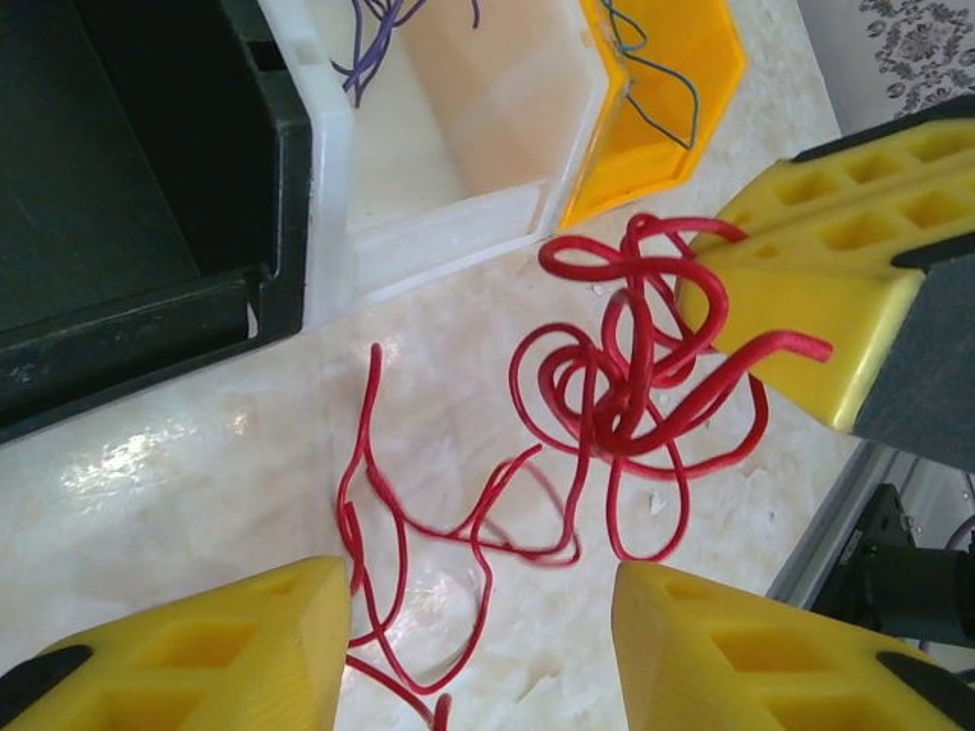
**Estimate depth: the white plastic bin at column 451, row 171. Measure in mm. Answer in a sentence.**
It's about 259 mm away.

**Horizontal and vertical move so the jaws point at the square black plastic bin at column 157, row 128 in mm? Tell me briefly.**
93 mm left and 60 mm up in the gripper frame.

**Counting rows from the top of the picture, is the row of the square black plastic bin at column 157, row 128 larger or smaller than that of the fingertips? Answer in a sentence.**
The row number is smaller for the square black plastic bin at column 157, row 128.

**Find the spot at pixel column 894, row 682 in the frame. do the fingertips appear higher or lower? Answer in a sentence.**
The fingertips are higher in the frame.

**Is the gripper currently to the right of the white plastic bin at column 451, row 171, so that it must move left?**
Yes.

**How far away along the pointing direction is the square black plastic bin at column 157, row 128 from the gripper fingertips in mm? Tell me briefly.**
112 mm more.

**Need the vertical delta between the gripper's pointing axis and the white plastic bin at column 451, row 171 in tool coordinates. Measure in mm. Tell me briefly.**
36 mm up in the tool frame.

